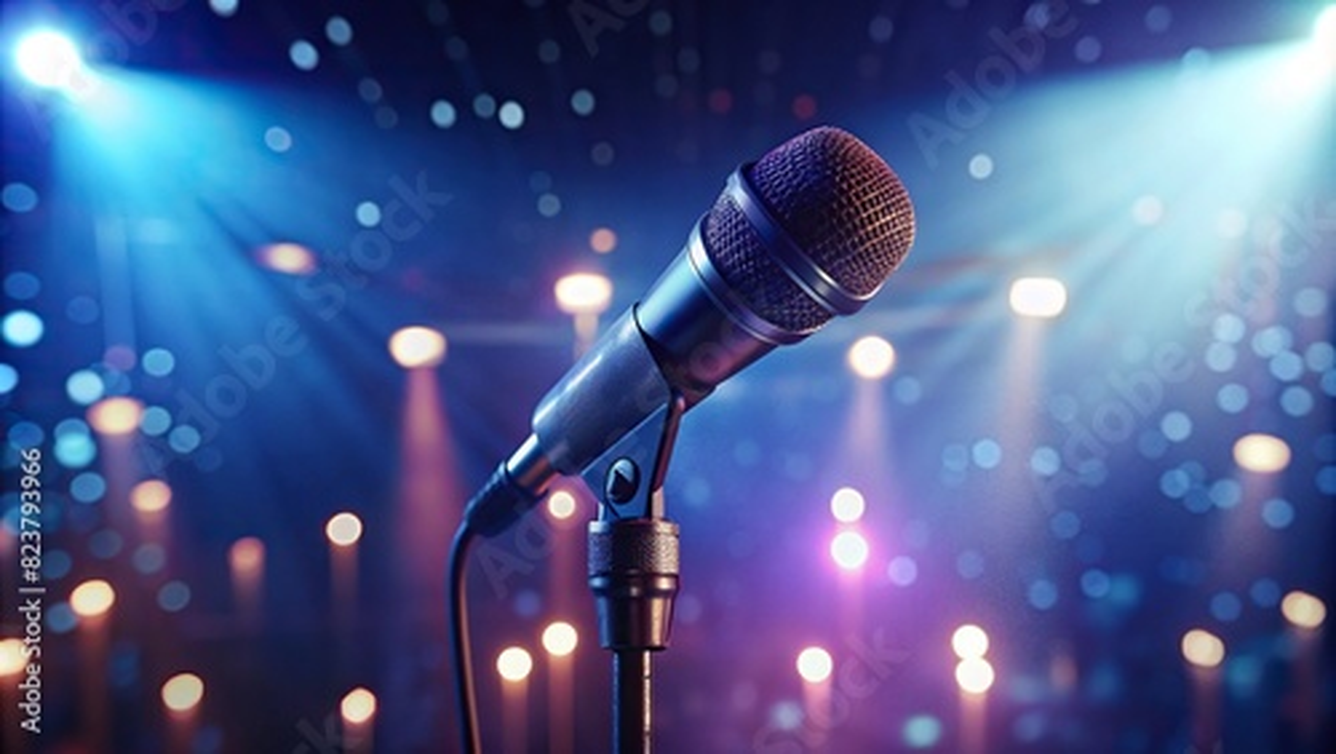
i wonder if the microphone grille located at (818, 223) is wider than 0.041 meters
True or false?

True

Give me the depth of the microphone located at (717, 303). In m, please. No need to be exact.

0.33 meters

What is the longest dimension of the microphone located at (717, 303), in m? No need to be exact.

0.18 meters

